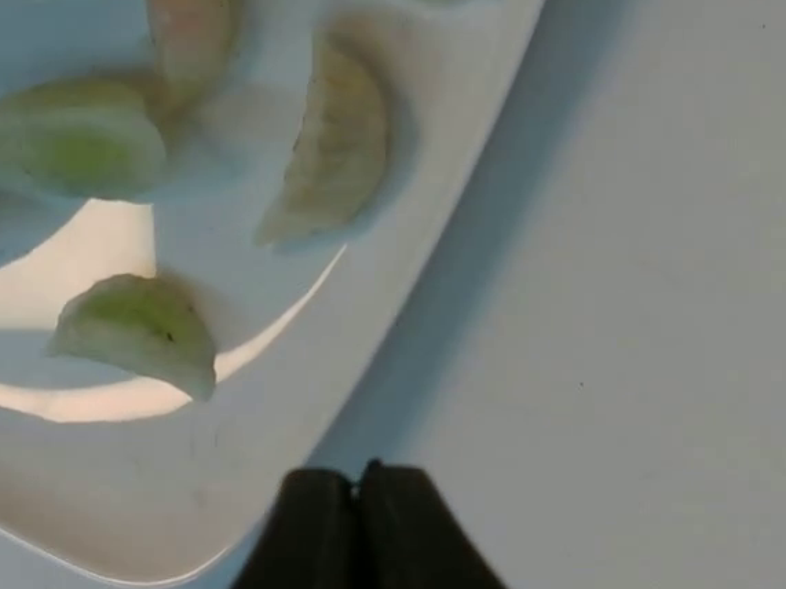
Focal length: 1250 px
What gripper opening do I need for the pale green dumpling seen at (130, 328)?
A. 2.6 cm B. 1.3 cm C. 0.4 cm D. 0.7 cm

A.

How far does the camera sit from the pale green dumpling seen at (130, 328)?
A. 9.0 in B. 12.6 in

B.

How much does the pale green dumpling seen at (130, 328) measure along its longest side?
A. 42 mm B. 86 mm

A.

